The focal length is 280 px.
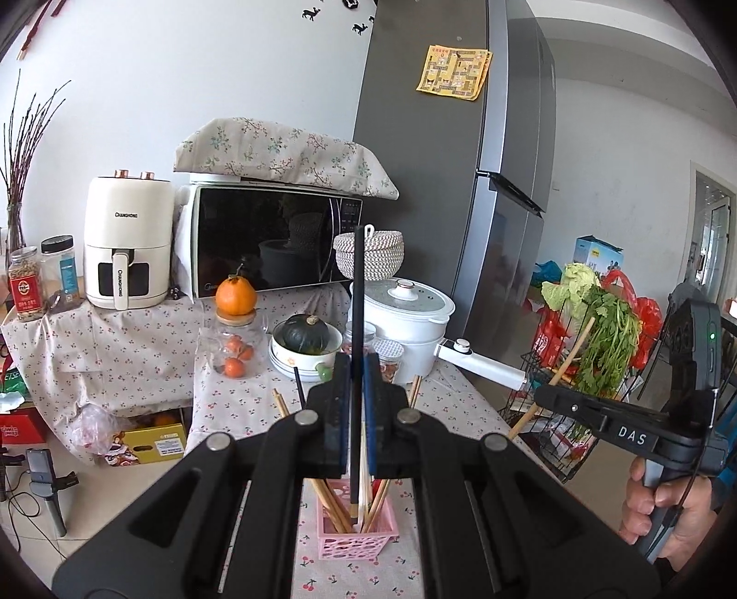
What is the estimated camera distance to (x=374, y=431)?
7.6cm

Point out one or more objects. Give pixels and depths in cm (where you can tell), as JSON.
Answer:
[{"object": "cloth-draped microwave", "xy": [272, 244], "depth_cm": 64.0}, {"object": "grey refrigerator", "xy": [461, 193], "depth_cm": 73.2}, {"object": "black chopstick", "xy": [357, 294]}, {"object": "pink slotted holder", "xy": [357, 539]}, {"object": "white lidded pot", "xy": [405, 323], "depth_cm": 52.4}]

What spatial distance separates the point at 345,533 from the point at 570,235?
3.071 meters

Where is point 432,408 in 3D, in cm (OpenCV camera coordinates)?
(15.7, 24.2, 53.1)

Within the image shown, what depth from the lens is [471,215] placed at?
0.719 metres

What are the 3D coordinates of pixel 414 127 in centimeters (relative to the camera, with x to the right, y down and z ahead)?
(19.0, -52.9, 80.4)

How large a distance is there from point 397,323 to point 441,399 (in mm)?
206

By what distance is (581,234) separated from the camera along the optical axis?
2.132m

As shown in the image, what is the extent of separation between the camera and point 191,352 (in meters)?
0.601

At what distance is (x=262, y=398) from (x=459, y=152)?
2.609 feet

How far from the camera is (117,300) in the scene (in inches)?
16.33

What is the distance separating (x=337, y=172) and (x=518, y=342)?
152.8 cm

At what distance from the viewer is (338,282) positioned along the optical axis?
0.891 metres

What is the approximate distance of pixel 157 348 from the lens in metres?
0.533

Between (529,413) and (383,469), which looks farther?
(529,413)

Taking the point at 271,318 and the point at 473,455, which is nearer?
the point at 473,455

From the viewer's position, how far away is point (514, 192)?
79.4cm

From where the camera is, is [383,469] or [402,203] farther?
[402,203]
